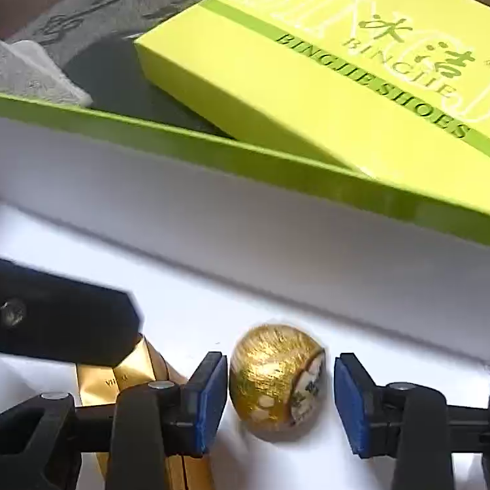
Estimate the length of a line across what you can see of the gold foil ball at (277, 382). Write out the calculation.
Real size ≈ 3.4 cm
Endpoints: (277, 323), (277, 432)
Size in the image = 432 - 323 = 109 px
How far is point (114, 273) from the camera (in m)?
0.225
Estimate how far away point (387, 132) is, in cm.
22.7
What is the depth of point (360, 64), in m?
0.256
